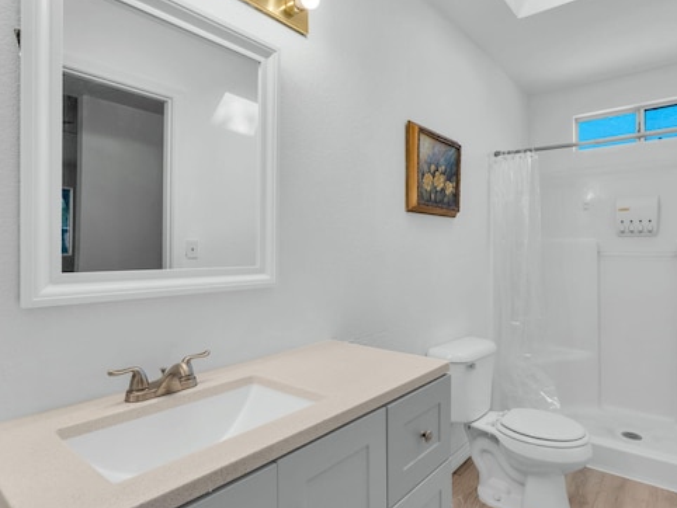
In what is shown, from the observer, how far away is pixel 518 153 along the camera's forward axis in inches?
99.7

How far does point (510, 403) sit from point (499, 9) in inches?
87.3

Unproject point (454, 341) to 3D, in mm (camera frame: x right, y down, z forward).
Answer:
(639, 478, 2249)

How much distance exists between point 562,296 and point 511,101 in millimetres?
1497

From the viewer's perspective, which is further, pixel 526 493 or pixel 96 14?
pixel 526 493

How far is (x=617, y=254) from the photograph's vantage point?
9.13ft

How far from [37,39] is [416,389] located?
3.79ft

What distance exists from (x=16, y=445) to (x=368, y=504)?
69 cm

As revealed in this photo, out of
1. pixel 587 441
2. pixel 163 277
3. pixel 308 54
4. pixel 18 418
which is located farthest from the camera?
pixel 587 441

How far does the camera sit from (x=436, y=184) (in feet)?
6.92

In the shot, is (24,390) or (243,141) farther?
(243,141)

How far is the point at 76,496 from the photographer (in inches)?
24.6

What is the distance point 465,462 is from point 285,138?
2.08 meters

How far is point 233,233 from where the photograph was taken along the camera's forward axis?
1.28 m

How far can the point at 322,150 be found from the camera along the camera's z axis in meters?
1.54

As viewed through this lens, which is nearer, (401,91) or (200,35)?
(200,35)

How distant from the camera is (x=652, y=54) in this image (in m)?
2.49

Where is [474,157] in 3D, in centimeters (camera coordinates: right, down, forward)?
(84, -59, 250)

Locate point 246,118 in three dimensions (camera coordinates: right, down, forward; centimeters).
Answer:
(-27, -41, 130)

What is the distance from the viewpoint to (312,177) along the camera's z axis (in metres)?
1.51

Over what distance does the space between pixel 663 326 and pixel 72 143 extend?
3.26 meters

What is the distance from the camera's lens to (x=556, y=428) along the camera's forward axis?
185 cm

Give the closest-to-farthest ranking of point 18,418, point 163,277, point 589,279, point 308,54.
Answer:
point 18,418
point 163,277
point 308,54
point 589,279
